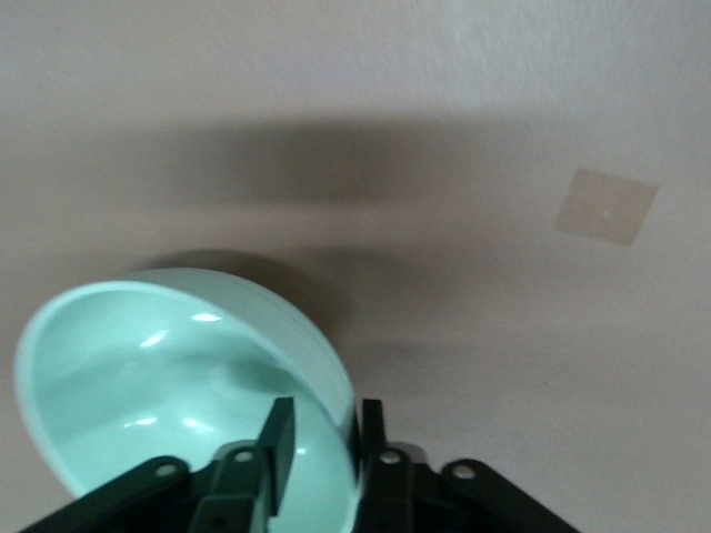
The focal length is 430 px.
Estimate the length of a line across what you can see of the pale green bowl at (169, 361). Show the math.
True span ≈ 11.9 cm
Edges: (17, 360), (351, 421)
Apparent span = √((351 − 17)² + (421 − 360)²) = 340 px
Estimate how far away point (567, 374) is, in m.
0.184
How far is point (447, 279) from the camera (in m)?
0.174
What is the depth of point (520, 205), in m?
0.159
